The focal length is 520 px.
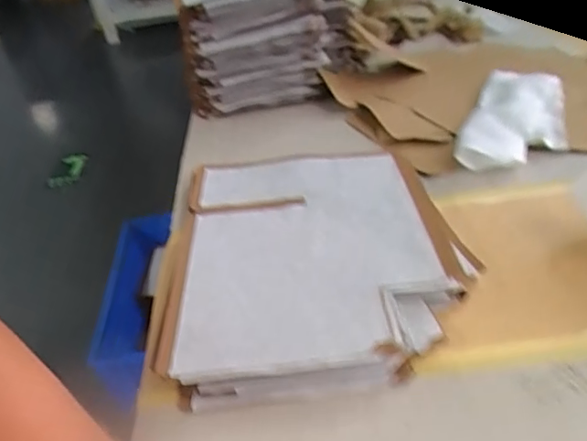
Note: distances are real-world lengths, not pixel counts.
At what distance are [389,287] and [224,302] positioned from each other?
11.2 centimetres

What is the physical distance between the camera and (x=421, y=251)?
364 millimetres

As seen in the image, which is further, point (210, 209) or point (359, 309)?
point (210, 209)

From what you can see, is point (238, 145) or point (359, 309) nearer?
point (359, 309)

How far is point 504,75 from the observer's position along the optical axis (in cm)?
60.8

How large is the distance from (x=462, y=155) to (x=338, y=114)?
179 mm

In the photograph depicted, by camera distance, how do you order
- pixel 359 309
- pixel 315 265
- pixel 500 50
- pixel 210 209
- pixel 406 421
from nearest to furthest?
pixel 406 421 → pixel 359 309 → pixel 315 265 → pixel 210 209 → pixel 500 50

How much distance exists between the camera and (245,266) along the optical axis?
0.393 meters

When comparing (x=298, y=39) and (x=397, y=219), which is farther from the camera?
(x=298, y=39)

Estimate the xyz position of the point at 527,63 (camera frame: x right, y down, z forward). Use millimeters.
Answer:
(301, -202, 674)

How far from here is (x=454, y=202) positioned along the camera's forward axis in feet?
1.478

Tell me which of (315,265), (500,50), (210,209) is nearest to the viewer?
(315,265)

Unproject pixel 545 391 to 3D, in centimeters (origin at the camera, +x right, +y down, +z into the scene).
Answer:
(14.3, 9.7, 29.7)

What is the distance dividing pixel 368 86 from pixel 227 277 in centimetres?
36.8

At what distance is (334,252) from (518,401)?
0.154m

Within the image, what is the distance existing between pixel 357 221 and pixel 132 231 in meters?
1.130

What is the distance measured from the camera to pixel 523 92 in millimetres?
546

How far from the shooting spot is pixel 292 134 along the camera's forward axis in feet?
2.127

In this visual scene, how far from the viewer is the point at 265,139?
0.662m

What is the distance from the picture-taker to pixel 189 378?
30.5 cm

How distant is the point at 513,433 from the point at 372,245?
0.153 m

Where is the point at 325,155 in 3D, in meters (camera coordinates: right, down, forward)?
(0.031, -0.062, 0.506)

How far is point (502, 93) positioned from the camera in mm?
575
